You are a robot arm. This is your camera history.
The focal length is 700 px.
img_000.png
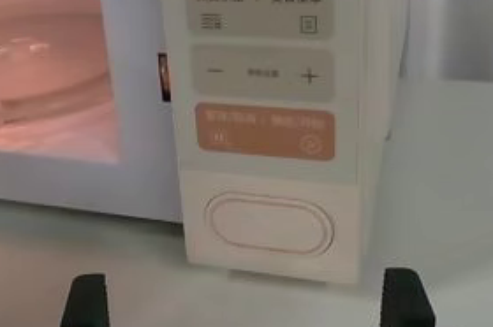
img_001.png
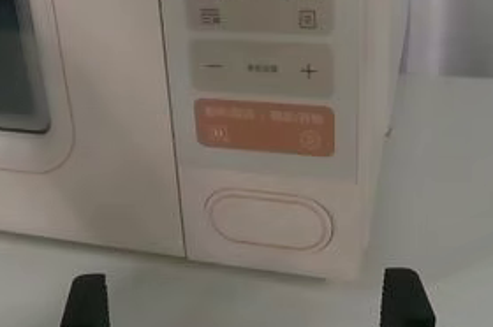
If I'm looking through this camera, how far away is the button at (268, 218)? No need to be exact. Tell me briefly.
Depth: 12 in.
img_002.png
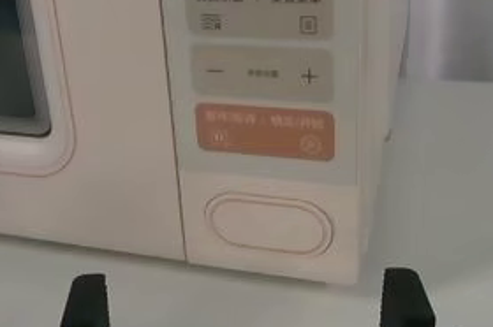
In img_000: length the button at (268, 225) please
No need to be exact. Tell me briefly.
Roughly 2 in.
